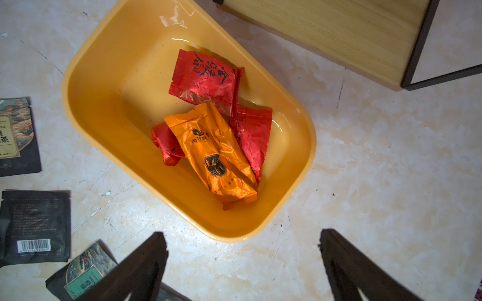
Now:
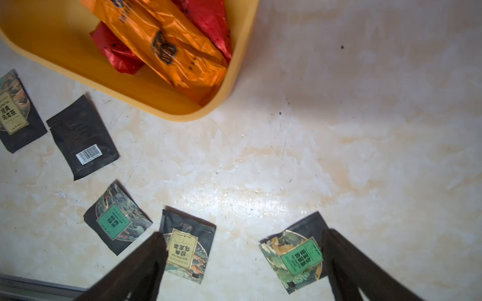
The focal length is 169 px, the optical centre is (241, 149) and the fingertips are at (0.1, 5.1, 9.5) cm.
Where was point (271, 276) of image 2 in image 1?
out of view
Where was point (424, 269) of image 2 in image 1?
out of view
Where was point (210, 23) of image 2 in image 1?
[254, 154]
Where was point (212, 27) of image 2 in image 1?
[254, 157]
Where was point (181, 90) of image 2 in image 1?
[215, 195]
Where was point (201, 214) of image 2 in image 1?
[188, 293]
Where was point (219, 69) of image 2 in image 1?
[251, 191]
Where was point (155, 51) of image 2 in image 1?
[206, 163]
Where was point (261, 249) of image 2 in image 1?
out of view
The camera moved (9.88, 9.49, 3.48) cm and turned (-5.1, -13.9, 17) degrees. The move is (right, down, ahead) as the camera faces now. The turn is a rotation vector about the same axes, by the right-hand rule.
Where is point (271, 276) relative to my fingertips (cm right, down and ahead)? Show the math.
In image 1: out of view, so can't triangulate
Depth ≈ 23.2 cm
Right of the camera ≈ 4.2 cm
Down from the camera ≈ 16.4 cm
From the fingertips = (right, down, depth) − fingertips = (4.2, 16.4, 23.2) − (0.1, 5.1, 9.5) = (4.1, 11.3, 13.7) cm
Would the fingertips close on that exact spot? no
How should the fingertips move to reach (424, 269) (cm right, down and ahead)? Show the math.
In image 1: out of view, so can't triangulate
Depth ≈ 20.5 cm
Right of the camera ≈ 22.3 cm
Down from the camera ≈ 13.7 cm
From the fingertips = (right, down, depth) − fingertips = (22.3, 13.7, 20.5) − (0.1, 5.1, 9.5) = (22.2, 8.6, 11.0) cm
Would the fingertips close on that exact spot? no
